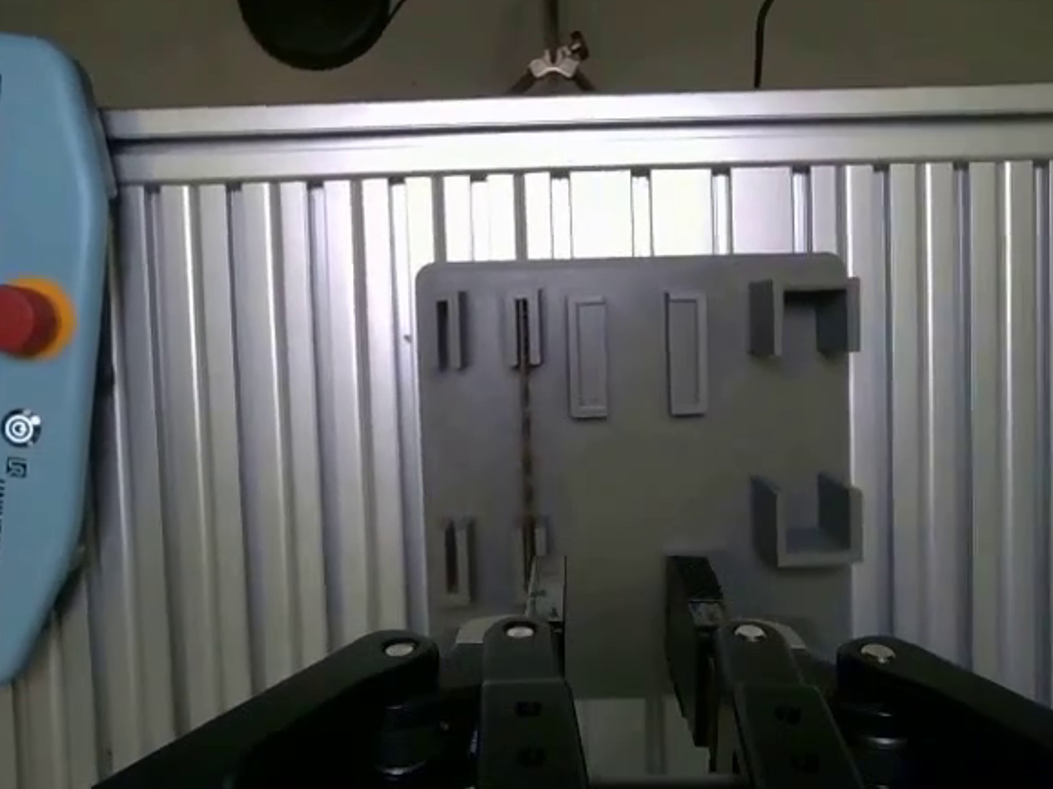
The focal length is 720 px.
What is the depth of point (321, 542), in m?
0.355
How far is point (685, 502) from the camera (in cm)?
35.0
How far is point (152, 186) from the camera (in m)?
0.350
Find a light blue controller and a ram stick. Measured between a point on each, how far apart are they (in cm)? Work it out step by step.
Light blue controller: at (30, 370), depth ≈ 31.7 cm
Ram stick: at (527, 443), depth ≈ 34.6 cm
Offset across the image ≈ 22.3 cm
Depth offset = 34.6 - 31.7 = 2.9 cm
Straight-line distance = sqrt(offset across the image^2 + depth offset^2) = sqrt(22.3^2 + 2.9^2) = 22.5 cm
